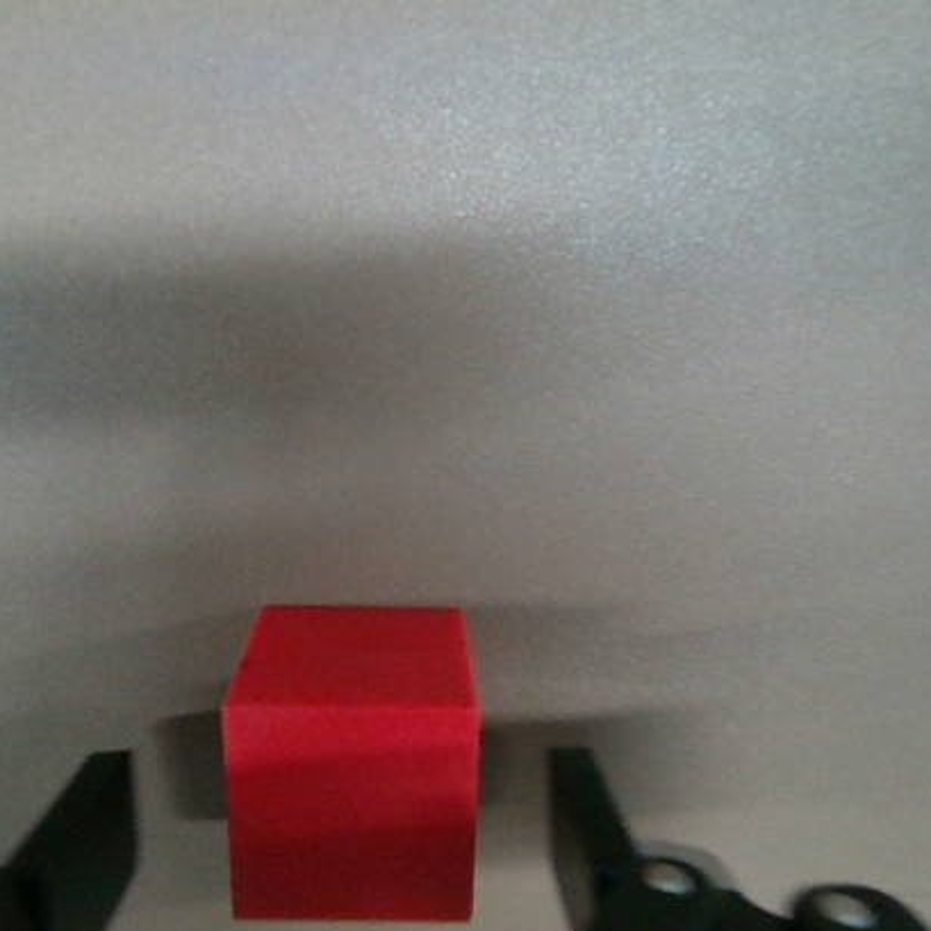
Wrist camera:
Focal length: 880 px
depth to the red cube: 5 inches.
